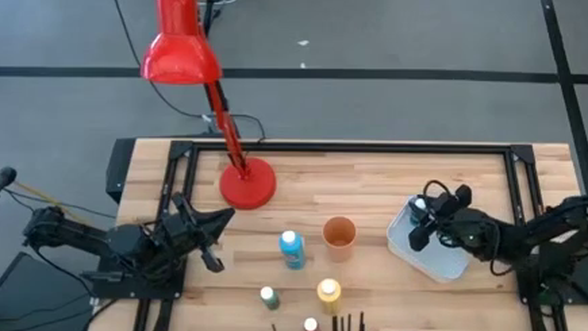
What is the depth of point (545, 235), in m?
0.792
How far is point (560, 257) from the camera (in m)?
0.869
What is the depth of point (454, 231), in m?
0.930
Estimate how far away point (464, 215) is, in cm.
86.1
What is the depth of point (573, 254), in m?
0.832
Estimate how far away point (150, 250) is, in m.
0.808
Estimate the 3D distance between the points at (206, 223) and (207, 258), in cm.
8.9
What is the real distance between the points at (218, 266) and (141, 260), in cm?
14.0
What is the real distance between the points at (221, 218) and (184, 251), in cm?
9.6
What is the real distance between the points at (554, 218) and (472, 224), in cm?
15.0
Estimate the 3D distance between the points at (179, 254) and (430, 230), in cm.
53.6
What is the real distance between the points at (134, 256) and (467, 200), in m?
0.708
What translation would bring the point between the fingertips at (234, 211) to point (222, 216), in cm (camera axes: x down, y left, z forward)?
1.1, 2.5, 0.2
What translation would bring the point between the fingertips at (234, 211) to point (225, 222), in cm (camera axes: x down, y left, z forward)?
2.2, 1.7, -0.9
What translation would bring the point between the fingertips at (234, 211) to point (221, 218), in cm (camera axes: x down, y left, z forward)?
1.4, 2.4, -1.4
